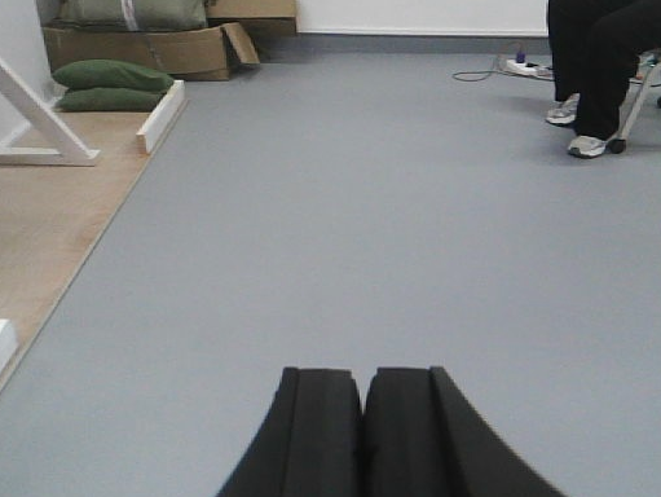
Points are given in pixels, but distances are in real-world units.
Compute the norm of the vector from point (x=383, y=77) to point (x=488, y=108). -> 0.65 m
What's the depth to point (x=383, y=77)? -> Maybe 3.34 m.
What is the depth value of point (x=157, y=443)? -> About 1.27 m.
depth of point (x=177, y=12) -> Its depth is about 3.06 m.
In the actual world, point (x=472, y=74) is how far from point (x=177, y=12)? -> That's roughly 1.51 m.
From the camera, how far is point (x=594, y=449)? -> Estimated at 1.24 m.
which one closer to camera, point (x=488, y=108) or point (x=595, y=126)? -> It's point (x=595, y=126).
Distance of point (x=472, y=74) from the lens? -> The depth is 3.36 m.
